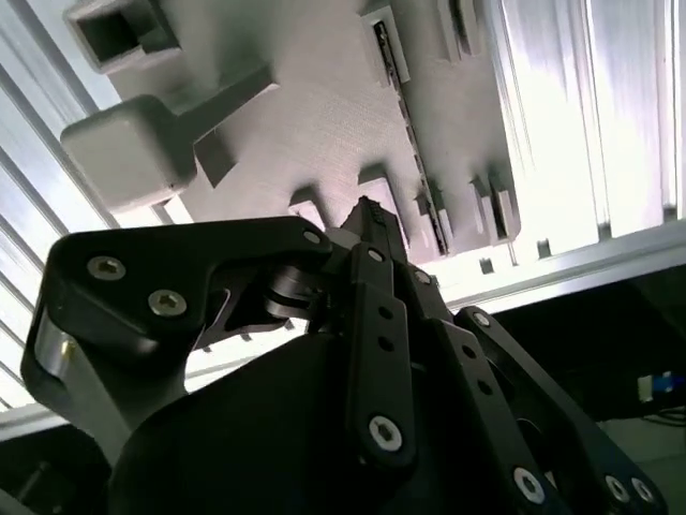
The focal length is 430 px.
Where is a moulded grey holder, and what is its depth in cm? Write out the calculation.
Position in the image: (120, 32)
Edge pixels: (79, 40), (167, 23)
Size in pixels = sqrt((167 - 79)^2 + (40 - 23)^2) = 90 px
Actual size ≈ 4.5 cm
Distance = focal length * actual size / size in pixels = 430 * 4.5 / 90 = 21.5 cm
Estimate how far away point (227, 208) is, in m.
0.281
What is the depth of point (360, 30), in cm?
22.2
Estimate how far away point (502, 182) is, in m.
0.260
